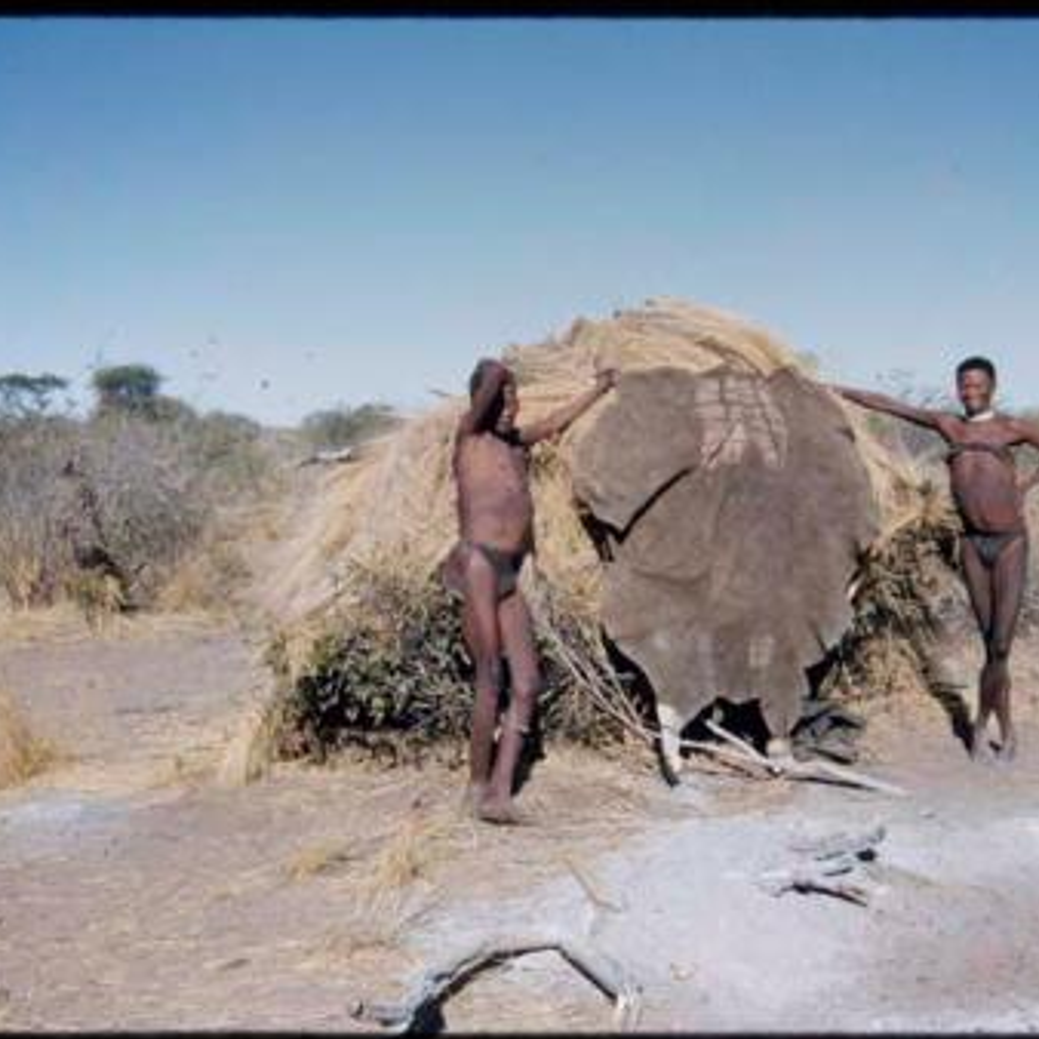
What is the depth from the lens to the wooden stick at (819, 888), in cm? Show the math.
Opposite edges: (769, 882), (870, 896)
True size across the view ≈ 36.8 cm
Size in pixels = √((870 - 769)² + (896 - 882)²) = 102 px
Focal length ≈ 1450 px
Distance = focal length × true size / size in pixels = 1450 × 36.8 / 102 = 523.1 cm
